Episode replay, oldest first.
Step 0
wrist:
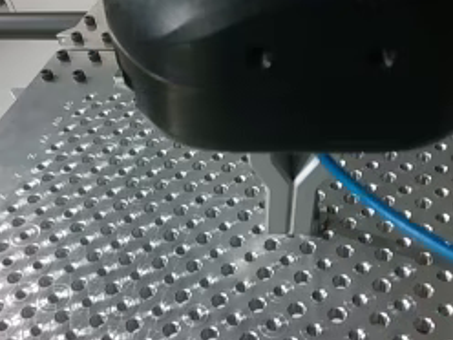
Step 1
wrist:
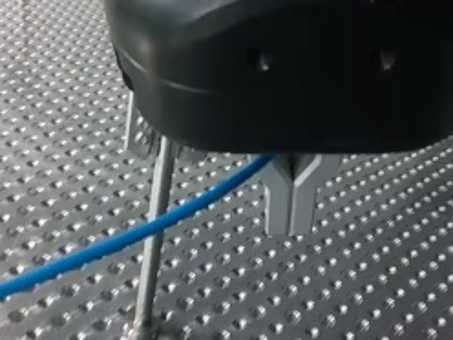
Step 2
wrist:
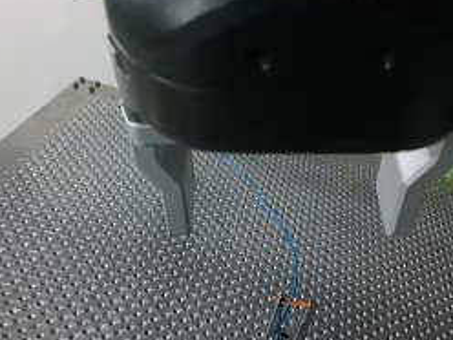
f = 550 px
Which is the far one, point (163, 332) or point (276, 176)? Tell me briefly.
Point (276, 176) lies farther out.
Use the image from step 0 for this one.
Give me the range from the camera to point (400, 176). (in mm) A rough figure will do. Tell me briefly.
Looks like 330mm.
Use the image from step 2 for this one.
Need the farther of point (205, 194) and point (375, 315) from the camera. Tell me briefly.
I'd go with point (205, 194).
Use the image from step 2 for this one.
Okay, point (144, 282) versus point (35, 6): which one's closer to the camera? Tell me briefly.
Going with point (144, 282).
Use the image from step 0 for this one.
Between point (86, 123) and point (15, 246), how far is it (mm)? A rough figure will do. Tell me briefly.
120mm
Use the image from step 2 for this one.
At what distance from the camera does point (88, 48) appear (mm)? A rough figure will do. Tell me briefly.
Roughly 1568mm from the viewpoint.
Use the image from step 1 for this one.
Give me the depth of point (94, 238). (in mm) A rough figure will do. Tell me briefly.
Depth: 329mm.
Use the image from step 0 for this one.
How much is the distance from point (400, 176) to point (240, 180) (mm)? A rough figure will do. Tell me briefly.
Approximately 99mm.
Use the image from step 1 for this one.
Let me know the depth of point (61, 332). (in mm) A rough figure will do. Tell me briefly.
It's about 268mm away.
